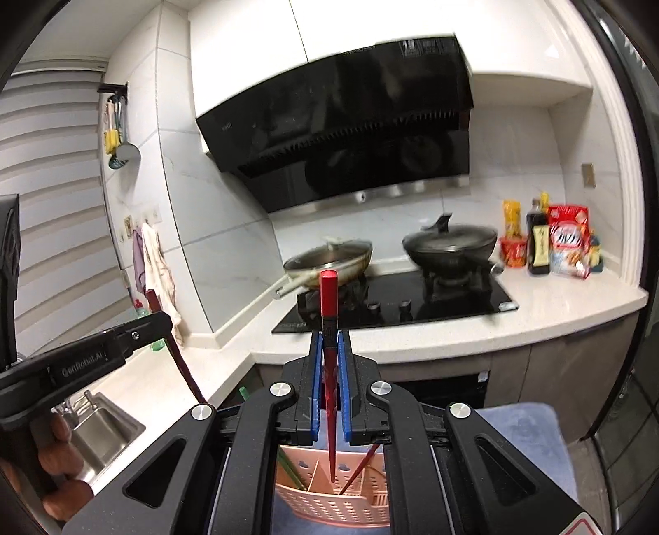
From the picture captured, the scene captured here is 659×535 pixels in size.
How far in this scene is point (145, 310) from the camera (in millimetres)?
817

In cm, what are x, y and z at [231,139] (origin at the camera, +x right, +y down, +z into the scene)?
(-34.5, -47.5, 74.1)

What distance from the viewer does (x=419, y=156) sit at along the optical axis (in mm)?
818

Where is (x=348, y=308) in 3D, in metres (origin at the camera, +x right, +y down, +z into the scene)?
(0.056, 0.106, 0.842)

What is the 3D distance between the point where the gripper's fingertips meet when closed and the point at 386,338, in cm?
53.8

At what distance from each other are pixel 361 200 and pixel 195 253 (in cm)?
66.5

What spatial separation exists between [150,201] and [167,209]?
100 millimetres

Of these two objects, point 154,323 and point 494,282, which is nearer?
point 154,323

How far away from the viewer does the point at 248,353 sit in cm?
71.0

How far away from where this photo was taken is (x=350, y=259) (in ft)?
2.61

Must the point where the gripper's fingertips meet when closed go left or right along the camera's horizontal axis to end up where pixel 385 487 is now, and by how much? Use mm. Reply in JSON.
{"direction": "right", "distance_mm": 77}

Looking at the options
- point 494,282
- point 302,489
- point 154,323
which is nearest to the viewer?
point 154,323

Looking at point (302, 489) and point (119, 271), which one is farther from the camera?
point (119, 271)

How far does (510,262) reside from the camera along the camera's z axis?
807mm

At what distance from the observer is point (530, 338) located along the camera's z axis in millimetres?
472

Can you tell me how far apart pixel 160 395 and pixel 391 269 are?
1.00 metres

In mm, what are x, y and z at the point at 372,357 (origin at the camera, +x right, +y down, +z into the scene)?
(101, 198, 603)

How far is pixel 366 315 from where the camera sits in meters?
0.77

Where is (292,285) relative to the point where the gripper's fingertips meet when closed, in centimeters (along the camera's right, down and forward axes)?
(-10.0, -1.4, 51.6)

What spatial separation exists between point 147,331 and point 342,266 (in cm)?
66.3

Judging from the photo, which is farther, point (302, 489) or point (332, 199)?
point (332, 199)

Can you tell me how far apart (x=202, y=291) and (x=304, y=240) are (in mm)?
579

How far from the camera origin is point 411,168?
86.6 cm

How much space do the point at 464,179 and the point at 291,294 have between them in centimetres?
88.0

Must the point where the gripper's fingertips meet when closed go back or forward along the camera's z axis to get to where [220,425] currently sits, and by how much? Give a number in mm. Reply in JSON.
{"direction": "back", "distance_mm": 66}

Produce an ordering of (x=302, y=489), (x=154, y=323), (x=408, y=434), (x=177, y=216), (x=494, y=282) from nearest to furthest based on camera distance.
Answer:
(x=408, y=434) → (x=154, y=323) → (x=302, y=489) → (x=177, y=216) → (x=494, y=282)

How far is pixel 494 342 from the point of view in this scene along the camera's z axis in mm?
504
